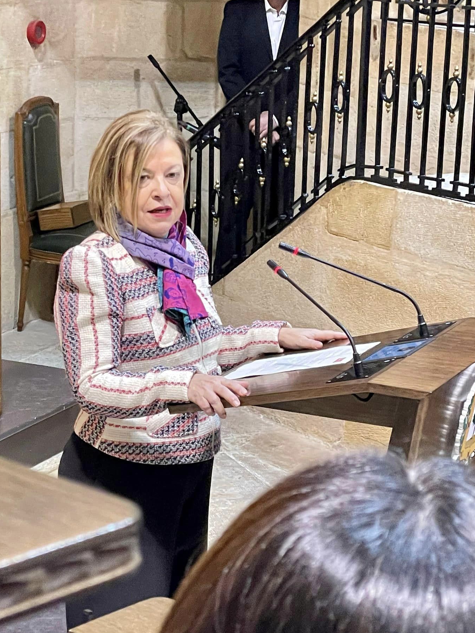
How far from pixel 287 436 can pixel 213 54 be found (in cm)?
296

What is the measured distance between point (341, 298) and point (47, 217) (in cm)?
217

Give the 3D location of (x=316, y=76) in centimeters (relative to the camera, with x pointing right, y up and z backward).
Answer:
(37, 113, -478)

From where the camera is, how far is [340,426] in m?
4.37

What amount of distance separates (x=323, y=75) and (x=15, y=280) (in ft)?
8.01

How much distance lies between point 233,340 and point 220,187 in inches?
99.3

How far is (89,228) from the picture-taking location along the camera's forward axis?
19.6ft

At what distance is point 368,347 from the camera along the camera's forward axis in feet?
7.00

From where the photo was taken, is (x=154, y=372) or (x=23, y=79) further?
(x=23, y=79)

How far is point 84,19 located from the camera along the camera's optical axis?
6089 mm

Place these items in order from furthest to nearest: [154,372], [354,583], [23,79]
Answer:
[23,79]
[154,372]
[354,583]

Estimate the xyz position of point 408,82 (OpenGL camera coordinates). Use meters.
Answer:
(0.80, 1.09, -4.75)

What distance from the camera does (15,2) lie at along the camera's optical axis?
17.9 feet

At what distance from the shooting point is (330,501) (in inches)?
20.3

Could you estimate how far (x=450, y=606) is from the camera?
46cm

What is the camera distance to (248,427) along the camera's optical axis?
4687mm

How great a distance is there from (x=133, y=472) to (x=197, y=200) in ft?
9.46

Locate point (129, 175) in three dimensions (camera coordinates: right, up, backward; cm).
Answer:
(-23, 29, -212)

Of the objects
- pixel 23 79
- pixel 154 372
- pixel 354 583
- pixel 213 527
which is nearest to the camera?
pixel 354 583

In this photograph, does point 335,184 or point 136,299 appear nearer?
point 136,299

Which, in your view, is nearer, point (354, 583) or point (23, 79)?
point (354, 583)

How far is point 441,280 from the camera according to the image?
3.83m

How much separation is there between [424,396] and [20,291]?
425 cm
